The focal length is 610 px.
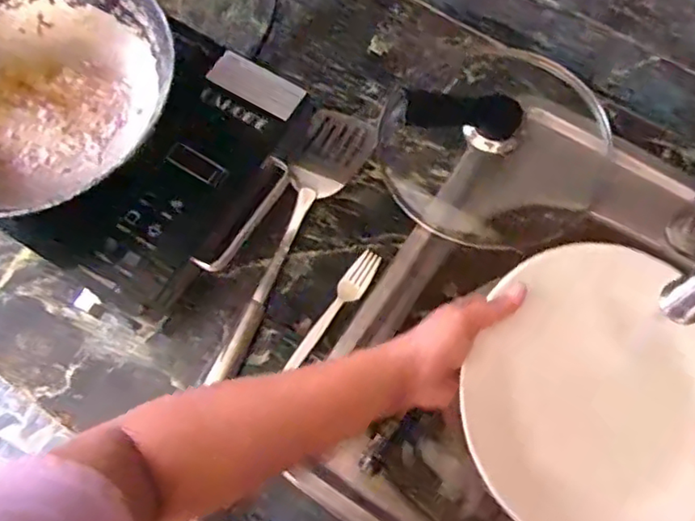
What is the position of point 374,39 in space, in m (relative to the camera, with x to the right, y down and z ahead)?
(0.034, -0.259, 0.715)

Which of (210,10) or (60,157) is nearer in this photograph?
(60,157)

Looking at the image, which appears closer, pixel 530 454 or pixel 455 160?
pixel 530 454

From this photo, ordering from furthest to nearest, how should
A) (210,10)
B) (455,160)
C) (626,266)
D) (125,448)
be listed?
(210,10) → (455,160) → (626,266) → (125,448)

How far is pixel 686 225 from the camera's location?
0.60m

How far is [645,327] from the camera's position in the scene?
51.5 centimetres

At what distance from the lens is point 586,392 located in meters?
0.53

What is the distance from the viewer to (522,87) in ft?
2.26

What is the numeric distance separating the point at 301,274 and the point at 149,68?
0.816 ft

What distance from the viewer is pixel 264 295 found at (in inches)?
24.11

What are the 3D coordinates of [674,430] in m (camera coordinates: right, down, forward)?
(0.275, 0.143, 0.500)

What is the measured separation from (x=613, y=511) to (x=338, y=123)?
17.90 inches

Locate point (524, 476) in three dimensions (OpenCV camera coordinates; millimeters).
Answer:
(154, 188, 523)

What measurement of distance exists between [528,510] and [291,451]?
0.709 feet

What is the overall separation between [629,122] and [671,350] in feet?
0.88

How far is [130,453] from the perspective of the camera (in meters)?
0.42

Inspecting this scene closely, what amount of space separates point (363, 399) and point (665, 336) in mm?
266

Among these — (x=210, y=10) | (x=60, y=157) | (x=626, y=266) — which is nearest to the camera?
(x=626, y=266)

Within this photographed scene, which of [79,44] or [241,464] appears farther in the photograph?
[79,44]

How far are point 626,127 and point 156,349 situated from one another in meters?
0.55

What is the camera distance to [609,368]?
52.3cm

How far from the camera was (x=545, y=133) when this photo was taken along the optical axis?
689mm

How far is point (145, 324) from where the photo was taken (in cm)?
61.3
